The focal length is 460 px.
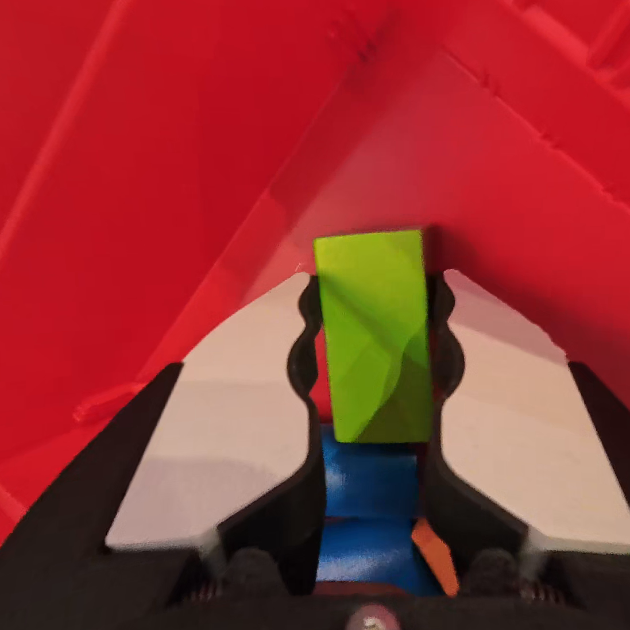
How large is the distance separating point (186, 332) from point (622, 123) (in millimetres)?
156

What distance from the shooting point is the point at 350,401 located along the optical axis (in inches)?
5.24

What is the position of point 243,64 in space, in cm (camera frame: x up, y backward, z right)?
(5.9, -11.2, -1.6)

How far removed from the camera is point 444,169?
0.457 feet

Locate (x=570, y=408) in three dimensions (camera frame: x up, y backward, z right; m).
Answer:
(-0.017, -0.076, 0.046)

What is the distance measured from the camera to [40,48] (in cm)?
8.0

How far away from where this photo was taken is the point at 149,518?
0.068 metres

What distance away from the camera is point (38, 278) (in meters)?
0.119

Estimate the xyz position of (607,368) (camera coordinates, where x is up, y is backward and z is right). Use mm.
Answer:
(-17, -132, 91)

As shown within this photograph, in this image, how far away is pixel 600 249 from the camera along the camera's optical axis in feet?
0.417

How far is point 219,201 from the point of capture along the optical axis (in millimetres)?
148

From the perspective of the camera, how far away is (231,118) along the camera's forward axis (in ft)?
0.404

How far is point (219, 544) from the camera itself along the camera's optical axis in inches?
2.53
